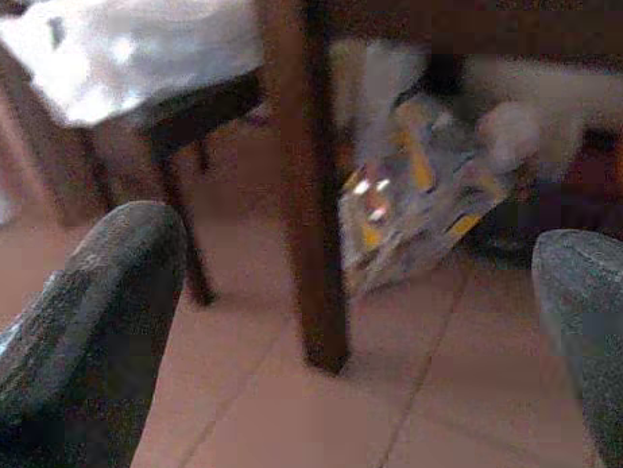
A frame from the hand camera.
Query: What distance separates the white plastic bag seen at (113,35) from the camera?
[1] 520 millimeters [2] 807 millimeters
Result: [2] 807 millimeters
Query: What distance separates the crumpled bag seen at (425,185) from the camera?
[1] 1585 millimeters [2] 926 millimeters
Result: [2] 926 millimeters
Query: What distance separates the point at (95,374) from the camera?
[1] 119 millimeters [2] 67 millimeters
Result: [2] 67 millimeters
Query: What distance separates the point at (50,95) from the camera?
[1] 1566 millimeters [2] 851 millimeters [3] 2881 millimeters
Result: [2] 851 millimeters
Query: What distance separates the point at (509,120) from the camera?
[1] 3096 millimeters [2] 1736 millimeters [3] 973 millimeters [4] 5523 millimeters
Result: [3] 973 millimeters
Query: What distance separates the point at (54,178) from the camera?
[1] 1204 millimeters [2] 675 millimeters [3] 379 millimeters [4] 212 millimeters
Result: [1] 1204 millimeters
